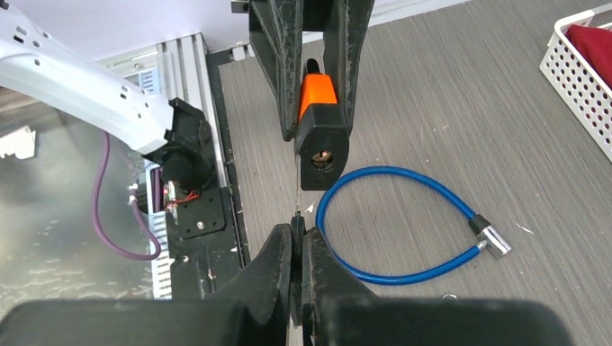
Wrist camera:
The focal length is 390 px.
Question: Let me know whether the point at (546,31) is farther from the camera than 47 cm. Write 1 for yes and 0 for no.
Answer: 1

Question: The point at (605,12) — depth, in cm?
Answer: approx. 57.2 cm

Question: Tell me how far into the scene the point at (108,46) sits, measured from the camera. (in cm)
Answer: approx. 74.6 cm

Question: Between the point at (605,12) and the point at (577,31), how far is it, in cm?
Answer: approx. 7.0 cm

